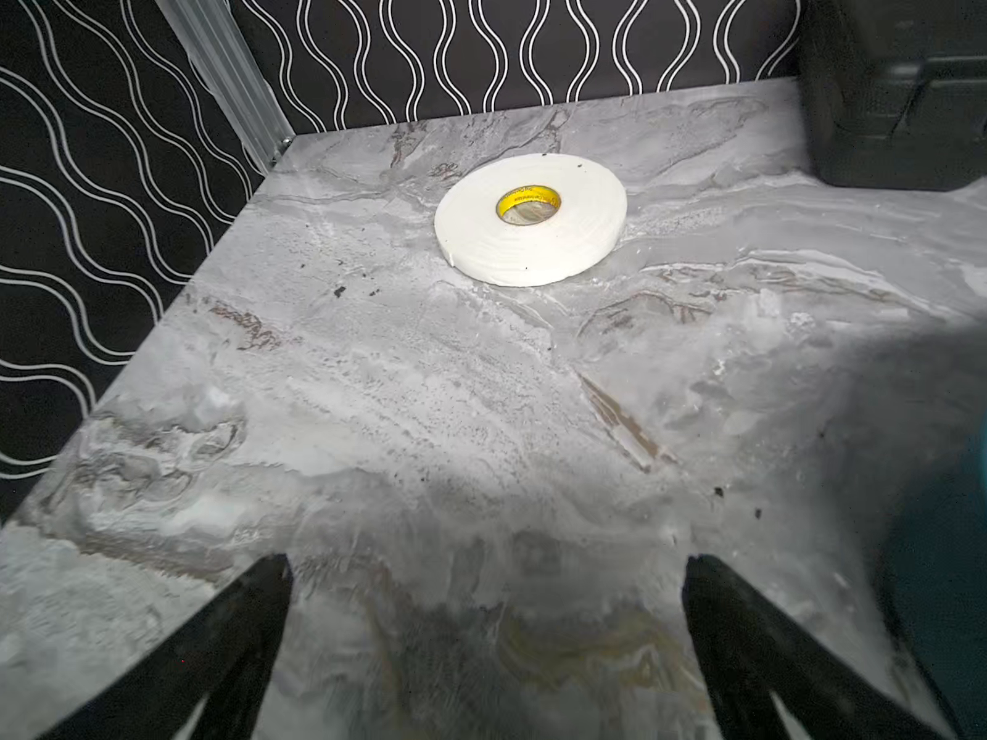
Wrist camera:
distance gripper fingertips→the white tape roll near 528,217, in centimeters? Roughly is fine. 22
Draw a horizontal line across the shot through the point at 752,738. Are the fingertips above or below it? above
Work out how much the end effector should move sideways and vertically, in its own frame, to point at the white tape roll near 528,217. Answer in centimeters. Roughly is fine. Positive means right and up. (3, 4)
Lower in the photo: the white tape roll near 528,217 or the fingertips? the fingertips
